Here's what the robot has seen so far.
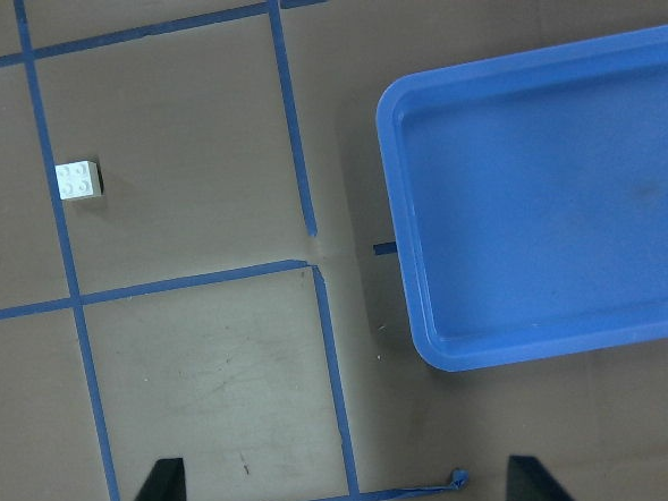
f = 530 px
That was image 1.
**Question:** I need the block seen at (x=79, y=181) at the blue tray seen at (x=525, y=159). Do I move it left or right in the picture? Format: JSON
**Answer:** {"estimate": "right"}

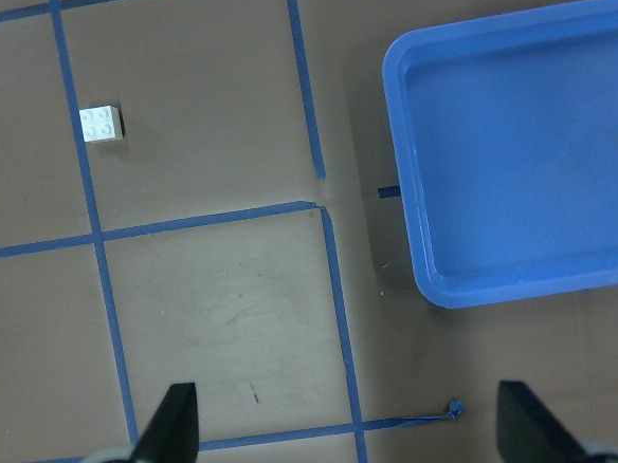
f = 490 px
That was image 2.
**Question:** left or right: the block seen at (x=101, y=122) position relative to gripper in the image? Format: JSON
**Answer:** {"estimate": "left"}

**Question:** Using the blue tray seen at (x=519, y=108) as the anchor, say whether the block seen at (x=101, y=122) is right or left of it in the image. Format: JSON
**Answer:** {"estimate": "left"}

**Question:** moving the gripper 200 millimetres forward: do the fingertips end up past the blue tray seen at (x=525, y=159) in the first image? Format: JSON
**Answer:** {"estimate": false}

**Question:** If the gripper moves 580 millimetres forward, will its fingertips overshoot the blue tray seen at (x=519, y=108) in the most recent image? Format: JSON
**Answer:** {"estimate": true}

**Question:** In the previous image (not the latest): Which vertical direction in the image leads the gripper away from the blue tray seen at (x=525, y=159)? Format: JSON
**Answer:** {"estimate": "down"}

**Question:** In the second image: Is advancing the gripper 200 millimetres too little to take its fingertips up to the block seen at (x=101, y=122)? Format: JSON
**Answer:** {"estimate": true}

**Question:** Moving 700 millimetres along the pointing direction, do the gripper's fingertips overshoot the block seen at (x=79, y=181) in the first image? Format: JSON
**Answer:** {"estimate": true}

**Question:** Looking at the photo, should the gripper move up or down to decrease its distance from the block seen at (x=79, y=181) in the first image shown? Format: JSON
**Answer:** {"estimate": "up"}

